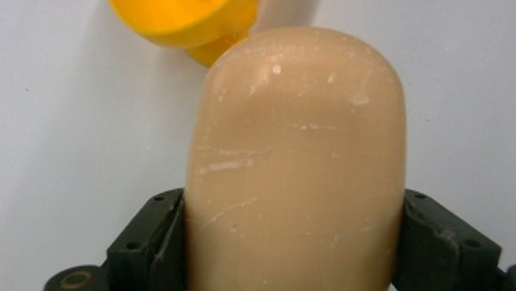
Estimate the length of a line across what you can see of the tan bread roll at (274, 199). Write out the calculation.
True size ≈ 5.6 cm
Edges: (185, 197), (401, 203)
Size in the image = √((401 − 185)² + (203 − 197)²) = 216 px
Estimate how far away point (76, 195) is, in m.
0.183
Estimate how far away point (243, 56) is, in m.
0.080
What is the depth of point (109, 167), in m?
0.185
